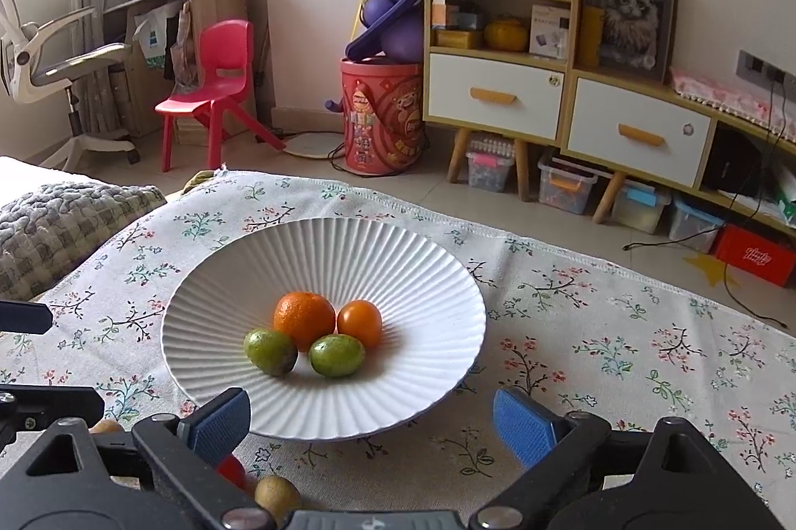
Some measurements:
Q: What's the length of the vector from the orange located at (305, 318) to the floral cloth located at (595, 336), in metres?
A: Around 0.220 metres, point to point.
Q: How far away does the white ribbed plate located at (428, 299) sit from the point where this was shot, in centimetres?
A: Somewhere near 29.9 centimetres.
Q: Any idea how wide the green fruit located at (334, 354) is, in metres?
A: Somewhere near 0.034 metres.
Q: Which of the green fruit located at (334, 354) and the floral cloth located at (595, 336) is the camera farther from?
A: Farther: the floral cloth
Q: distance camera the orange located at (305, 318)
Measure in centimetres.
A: That's 26.9 centimetres.
